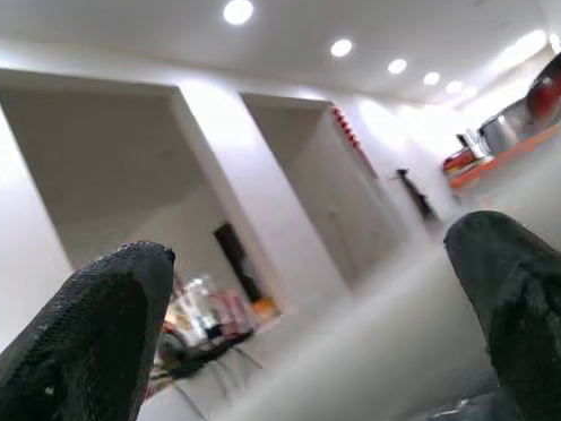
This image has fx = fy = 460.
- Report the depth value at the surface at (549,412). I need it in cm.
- About 6.7 cm.
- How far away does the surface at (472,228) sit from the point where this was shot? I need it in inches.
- 3.7 in.
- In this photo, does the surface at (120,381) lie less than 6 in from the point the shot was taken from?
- yes
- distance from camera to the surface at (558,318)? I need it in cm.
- About 6.5 cm from the camera.
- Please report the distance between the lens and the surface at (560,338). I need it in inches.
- Depth: 2.5 in.
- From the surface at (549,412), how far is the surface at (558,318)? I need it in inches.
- My estimate is 0.6 in.
